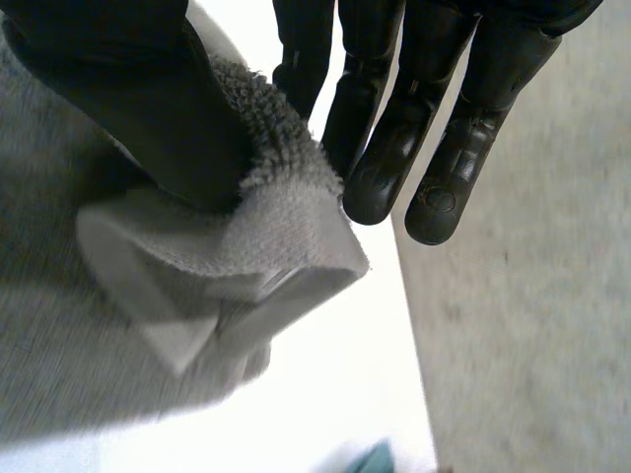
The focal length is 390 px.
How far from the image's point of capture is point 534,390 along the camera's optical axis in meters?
0.557

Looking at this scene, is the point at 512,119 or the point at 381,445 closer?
the point at 381,445

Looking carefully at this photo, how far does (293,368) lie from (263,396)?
0.150 ft

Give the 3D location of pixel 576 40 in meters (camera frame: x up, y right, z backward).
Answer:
(0.290, 0.398, -0.579)

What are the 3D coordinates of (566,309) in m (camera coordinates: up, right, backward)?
(-0.109, 0.363, -0.549)

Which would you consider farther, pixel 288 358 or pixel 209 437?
pixel 288 358

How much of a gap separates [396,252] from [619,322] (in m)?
0.322

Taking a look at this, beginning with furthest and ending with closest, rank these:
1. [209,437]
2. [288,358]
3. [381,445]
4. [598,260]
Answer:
[598,260], [381,445], [288,358], [209,437]

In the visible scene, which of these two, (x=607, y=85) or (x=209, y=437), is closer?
(x=209, y=437)

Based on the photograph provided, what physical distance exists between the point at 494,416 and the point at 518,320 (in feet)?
0.488

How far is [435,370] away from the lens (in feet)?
2.071

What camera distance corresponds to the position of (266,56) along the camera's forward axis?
42.0 cm

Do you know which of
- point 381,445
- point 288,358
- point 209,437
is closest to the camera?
point 209,437

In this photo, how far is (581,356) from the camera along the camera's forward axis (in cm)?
53.4

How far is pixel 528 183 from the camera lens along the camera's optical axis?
23.28 inches

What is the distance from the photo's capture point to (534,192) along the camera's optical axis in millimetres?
586

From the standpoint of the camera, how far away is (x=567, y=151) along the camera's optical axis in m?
0.570

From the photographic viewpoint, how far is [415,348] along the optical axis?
2.130 feet

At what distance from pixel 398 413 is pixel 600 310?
311mm

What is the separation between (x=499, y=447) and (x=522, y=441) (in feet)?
0.111

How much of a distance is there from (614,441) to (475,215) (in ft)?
1.155

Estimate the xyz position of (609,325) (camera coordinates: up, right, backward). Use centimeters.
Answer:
(-12.5, 40.4, -52.2)

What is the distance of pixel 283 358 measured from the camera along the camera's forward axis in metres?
0.325
